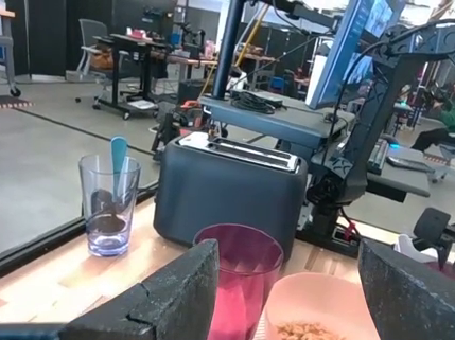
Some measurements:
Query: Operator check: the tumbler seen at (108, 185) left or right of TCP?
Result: left
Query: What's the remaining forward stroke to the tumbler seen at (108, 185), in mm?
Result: 370 mm
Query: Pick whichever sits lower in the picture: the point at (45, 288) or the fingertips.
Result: the point at (45, 288)
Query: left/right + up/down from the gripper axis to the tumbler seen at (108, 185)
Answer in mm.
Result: left by 227 mm; down by 102 mm
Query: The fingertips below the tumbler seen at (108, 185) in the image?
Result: yes
